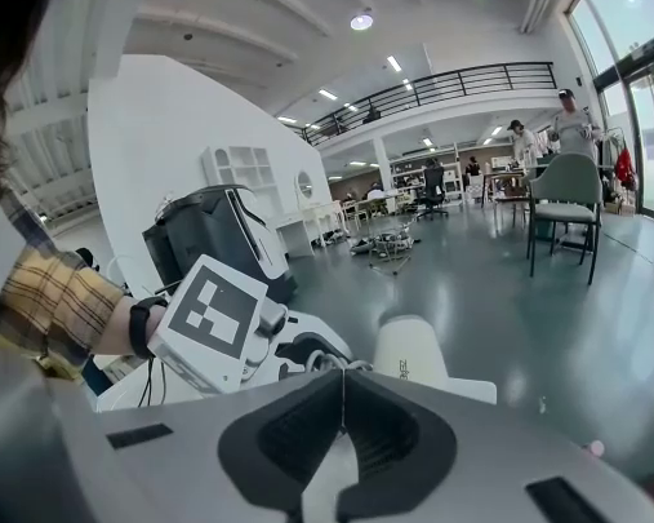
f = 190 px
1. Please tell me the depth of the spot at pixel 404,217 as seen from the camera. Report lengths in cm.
438.9
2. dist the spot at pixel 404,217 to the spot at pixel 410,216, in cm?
15.8
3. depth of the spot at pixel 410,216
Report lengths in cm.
431.2
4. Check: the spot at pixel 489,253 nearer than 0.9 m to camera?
nope
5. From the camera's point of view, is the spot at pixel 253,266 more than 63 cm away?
yep
